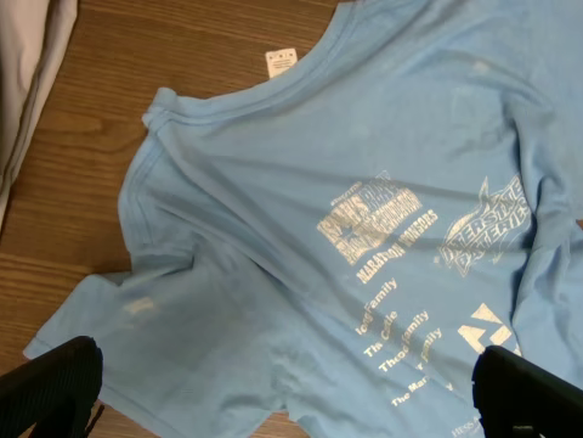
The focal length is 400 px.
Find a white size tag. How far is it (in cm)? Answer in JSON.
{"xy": [282, 59], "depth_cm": 33.6}
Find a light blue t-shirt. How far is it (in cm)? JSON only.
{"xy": [357, 196], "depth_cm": 34.5}
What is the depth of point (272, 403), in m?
0.341
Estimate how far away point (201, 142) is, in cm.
32.8
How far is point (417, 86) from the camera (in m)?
0.348
